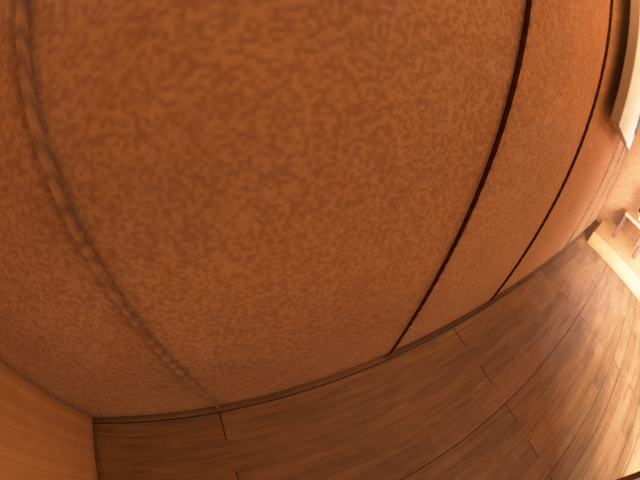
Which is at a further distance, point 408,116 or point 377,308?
point 377,308

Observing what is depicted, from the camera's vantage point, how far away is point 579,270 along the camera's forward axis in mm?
1616

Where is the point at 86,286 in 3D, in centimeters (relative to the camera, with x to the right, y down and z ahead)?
(-40.8, 8.1, 32.0)

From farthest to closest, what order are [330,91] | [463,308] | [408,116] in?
[463,308] → [408,116] → [330,91]

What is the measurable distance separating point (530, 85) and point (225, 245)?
0.744 m

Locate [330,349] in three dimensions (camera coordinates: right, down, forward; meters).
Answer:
(0.035, 0.362, 0.808)

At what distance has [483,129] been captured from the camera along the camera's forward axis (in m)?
0.431

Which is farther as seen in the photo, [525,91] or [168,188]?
[525,91]

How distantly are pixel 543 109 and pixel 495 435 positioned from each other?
1283mm

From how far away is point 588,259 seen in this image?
175.9 cm

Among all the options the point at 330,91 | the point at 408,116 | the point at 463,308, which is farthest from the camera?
the point at 463,308

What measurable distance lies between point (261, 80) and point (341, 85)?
0.103 meters

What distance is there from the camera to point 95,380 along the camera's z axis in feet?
1.604

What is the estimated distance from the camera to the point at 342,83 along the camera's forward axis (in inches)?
11.53

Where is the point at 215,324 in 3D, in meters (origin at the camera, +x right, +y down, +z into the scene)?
(-0.224, 0.181, 0.507)

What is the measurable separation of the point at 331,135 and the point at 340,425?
3.317 feet

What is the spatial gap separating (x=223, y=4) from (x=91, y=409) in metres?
1.316

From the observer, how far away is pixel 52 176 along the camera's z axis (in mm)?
194

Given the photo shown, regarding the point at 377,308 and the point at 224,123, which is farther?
the point at 377,308

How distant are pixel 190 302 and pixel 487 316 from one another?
4.988ft

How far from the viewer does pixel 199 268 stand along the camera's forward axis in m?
0.398

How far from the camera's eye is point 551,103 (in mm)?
455

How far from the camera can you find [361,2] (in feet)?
0.730
